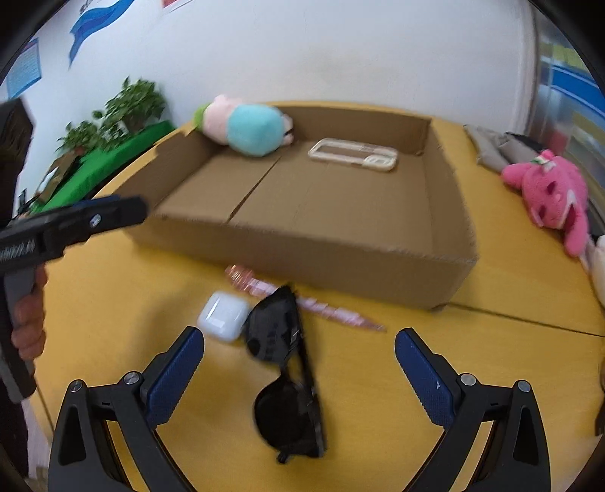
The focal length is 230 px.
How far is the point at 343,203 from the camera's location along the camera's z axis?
300 millimetres

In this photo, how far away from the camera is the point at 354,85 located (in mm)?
641

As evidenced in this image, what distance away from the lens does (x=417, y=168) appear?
348 millimetres

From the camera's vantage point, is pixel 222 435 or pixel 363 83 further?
pixel 363 83

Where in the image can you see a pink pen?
(324, 306)

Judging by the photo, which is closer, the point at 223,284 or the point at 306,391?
the point at 306,391

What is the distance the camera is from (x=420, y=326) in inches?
7.36

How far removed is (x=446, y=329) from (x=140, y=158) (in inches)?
33.33

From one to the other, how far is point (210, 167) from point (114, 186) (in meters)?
0.330

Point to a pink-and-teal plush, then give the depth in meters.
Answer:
(245, 126), 0.345 meters

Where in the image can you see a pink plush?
(552, 196)

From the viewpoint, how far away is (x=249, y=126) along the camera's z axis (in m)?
0.345

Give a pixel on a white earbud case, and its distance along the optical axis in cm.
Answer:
(222, 316), 19.7 cm

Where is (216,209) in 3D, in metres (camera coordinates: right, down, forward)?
(-0.121, -0.072, 0.316)

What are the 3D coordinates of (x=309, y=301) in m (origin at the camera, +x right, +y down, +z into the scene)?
(0.009, 0.038, 0.210)

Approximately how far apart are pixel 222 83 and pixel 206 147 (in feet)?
2.180

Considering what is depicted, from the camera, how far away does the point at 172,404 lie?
0.069m

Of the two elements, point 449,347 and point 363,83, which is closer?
point 449,347

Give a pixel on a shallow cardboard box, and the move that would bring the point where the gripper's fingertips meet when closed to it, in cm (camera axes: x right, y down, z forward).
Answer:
(340, 261), offset (2.9, -3.5, 4.1)

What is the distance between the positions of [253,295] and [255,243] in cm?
6.5

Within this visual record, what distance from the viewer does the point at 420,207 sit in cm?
28.6

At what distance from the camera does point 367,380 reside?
165 millimetres

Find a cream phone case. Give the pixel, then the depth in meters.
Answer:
(354, 154), 0.372 meters
